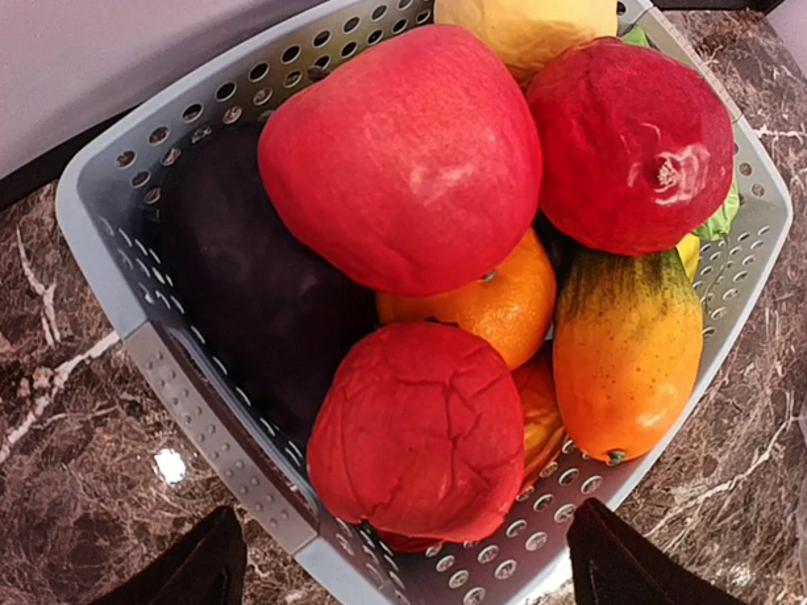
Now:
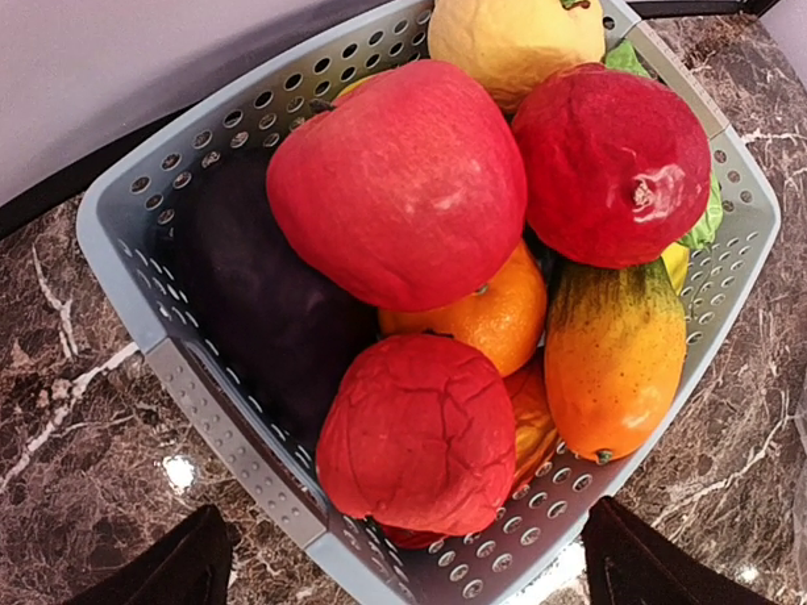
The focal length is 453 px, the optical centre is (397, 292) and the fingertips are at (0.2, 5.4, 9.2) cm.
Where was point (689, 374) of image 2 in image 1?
[703, 371]
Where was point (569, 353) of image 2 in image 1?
[581, 345]
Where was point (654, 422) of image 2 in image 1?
[670, 421]
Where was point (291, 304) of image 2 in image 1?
[282, 288]
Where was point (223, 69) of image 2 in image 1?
[217, 46]
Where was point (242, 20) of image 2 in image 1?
out of view
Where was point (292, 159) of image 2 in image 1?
[287, 123]
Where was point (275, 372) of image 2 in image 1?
[265, 362]
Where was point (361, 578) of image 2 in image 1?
[352, 583]
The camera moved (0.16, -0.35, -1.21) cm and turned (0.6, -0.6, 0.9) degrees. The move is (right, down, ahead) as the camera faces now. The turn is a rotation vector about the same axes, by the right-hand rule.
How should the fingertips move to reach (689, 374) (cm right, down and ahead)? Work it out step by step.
Match in image 1: (703, 371)
Lens distortion: too large to triangulate
Depth ≈ 16.3 cm
Right of the camera ≈ 12.4 cm
Down from the camera ≈ 3.5 cm
From the fingertips = (right, down, depth) − fingertips = (12.4, 3.5, 16.3) − (0.2, 5.4, 9.2) = (12.2, -1.9, 7.1) cm
Between the fingers? no
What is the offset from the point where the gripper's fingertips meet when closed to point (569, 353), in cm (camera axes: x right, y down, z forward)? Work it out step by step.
Match in image 1: (581, 345)
Lens distortion: small
Without the rotation = (581, 345) rotated by (-0.6, 0.6, -0.9) degrees = (588, 347)
Shift in x = 588 − 569 = 19 px
Pixels from centre = 588 − 397 = 191 px
Depth = (focal length × move right − pixels from centre × move ahead) ÷ shift = (453 × 0.16 − 191 × (-1.21)) ÷ 19 = (72.48 − (-231.11)) ÷ 19 = 303.59 ÷ 19 = 16.0 cm
Right of the camera ≈ 6.4 cm
Down from the camera ≈ 2.3 cm
From the fingertips = (right, down, depth) − fingertips = (6.4, 2.3, 16.0) − (0.2, 5.4, 9.2) = (6.2, -3.1, 6.8) cm
Between the fingers? no
